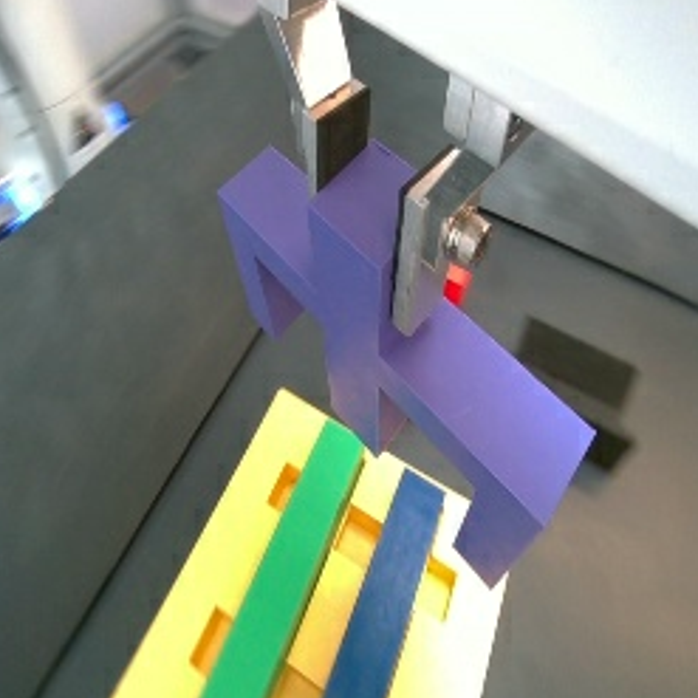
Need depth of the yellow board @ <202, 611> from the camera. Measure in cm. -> 32.9
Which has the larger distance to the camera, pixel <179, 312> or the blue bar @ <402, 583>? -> pixel <179, 312>
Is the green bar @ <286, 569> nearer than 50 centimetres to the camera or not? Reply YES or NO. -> YES
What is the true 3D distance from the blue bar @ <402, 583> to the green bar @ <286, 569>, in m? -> 0.084
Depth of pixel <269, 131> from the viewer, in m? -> 0.552
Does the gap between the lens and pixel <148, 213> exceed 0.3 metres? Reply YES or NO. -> YES
